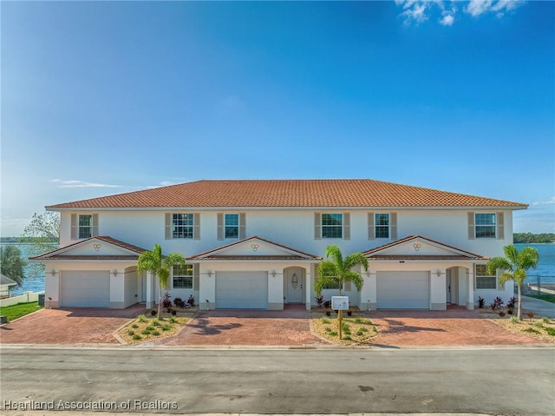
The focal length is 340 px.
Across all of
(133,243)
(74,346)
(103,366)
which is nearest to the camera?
(103,366)

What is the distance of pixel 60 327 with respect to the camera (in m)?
16.7

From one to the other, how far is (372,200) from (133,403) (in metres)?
17.3

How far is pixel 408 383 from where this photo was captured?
1031 centimetres

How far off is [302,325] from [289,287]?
481 centimetres

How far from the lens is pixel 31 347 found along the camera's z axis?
1422 cm

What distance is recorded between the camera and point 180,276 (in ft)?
70.5

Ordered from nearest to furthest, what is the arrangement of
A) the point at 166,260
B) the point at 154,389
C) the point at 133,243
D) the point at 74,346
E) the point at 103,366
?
the point at 154,389 < the point at 103,366 < the point at 74,346 < the point at 166,260 < the point at 133,243

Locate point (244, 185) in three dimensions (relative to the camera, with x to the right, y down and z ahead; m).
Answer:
(-2.60, -1.76, 26.86)

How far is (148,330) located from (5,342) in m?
5.87

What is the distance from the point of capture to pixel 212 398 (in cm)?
953

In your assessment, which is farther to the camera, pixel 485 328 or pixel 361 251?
pixel 361 251

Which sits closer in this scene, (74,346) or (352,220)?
(74,346)

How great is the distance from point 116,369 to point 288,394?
6043 millimetres

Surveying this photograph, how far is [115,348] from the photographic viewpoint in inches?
547

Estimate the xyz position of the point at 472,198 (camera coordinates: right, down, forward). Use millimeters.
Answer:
(12662, -620, 22391)

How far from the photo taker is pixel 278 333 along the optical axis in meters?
15.5

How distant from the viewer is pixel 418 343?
1414 cm

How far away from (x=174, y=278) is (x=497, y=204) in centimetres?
2037

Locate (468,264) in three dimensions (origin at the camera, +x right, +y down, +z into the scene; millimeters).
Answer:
(10701, 3154, 19266)

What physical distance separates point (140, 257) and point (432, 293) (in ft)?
53.3

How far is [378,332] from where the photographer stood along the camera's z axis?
1562 cm

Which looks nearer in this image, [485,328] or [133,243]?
[485,328]
